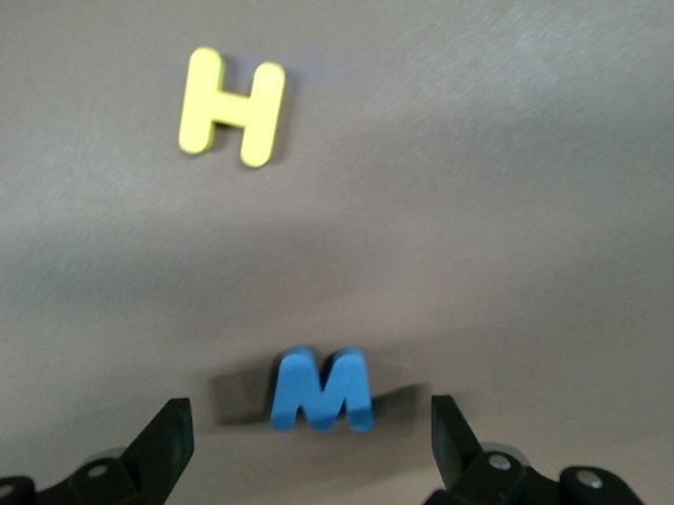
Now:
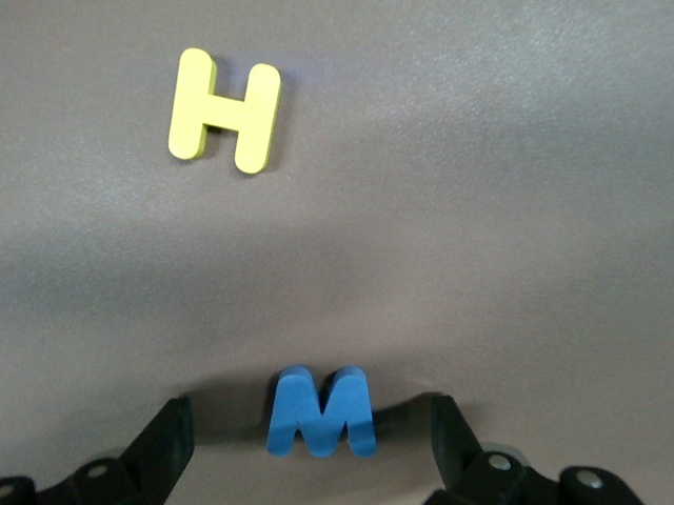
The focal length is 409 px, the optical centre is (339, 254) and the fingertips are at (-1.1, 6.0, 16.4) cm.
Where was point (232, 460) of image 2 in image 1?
[237, 435]
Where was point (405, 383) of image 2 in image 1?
[401, 363]
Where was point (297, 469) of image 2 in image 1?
[299, 444]
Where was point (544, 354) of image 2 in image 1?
[531, 335]
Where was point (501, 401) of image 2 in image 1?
[491, 380]
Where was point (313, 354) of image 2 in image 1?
[314, 335]
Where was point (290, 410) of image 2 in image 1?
[292, 387]
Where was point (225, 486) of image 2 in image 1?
[231, 460]
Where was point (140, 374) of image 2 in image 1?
[150, 355]
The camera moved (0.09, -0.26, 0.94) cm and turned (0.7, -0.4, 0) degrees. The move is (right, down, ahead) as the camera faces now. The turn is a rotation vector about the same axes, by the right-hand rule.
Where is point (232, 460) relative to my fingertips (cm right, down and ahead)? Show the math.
Same point in image 1: (237, 435)
Lens distortion: small
With the camera's turn undone = (237, 435) rotated by (-0.7, 0.4, 0) degrees = (239, 441)
Disparity in y = 441 - 460 = -19 px
Pixels from centre = 441 - 254 = 187 px
Depth = (focal length · move down - pixels from centre · move ahead) / disparity = (409 · (-0.26) - 187 · 0.94) / (-19) = (-106.34 - 175.78) / (-19) = -282.12 / (-19) = 14.8 cm
Right of the camera = (x - centre x) · depth / focal length = (232 - 339) · 14.8 / 409 = -3.9 cm
Down from the camera = (y - centre y) · depth / focal length = (460 - 254) · 14.8 / 409 = 7.5 cm
From the fingertips = (right, down, depth) - fingertips = (-3.9, 7.5, 14.8) - (-1.1, 6.0, 16.4) = (-2.8, 1.5, -1.6) cm
Between the fingers? maybe
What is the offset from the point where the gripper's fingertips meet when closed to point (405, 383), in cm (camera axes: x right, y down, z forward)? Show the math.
Same point in image 1: (401, 363)
Lens distortion: small
With the camera's turn undone = (401, 363) rotated by (-0.7, 0.4, 0) degrees = (404, 368)
Disparity in y = 368 - 383 = -15 px
Pixels from centre = 368 - 254 = 114 px
Depth = (focal length · move down - pixels from centre · move ahead) / disparity = (409 · (-0.26) - 114 · 0.94) / (-15) = (-106.34 - 107.16) / (-15) = -213.5 / (-15) = 14.2 cm
Right of the camera = (x - centre x) · depth / focal length = (405 - 339) · 14.2 / 409 = 2.3 cm
Down from the camera = (y - centre y) · depth / focal length = (383 - 254) · 14.2 / 409 = 4.5 cm
From the fingertips = (right, down, depth) - fingertips = (2.3, 4.5, 14.2) - (-1.1, 6.0, 16.4) = (3.4, -1.5, -2.2) cm
Between the fingers? maybe
